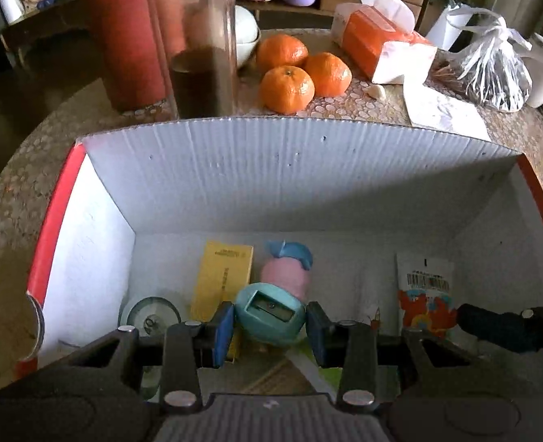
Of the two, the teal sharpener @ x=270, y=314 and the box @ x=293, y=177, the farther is the box.
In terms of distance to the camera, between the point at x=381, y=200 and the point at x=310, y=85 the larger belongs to the point at x=310, y=85.
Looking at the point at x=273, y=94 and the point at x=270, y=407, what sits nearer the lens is the point at x=270, y=407.
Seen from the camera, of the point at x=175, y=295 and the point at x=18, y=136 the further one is the point at x=18, y=136.
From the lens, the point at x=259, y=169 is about 16.8 centimetres away.
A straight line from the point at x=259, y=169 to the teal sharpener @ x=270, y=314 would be 7.8 centimetres long.
